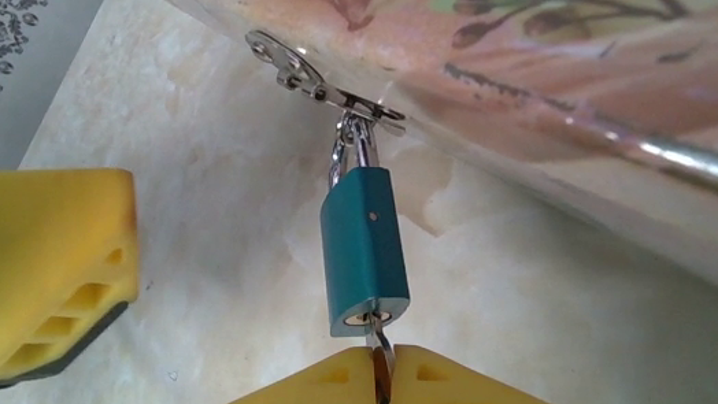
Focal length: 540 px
[request] how big is the teal padlock at pixel [365, 269] lengthwise
Tell me briefly.
[reply] Around 0.039 m long.
[request] Tell me the distance from the camera to the teal padlock at pixel [365, 269]. Tell me briefly.
[reply] Approximately 0.086 m.
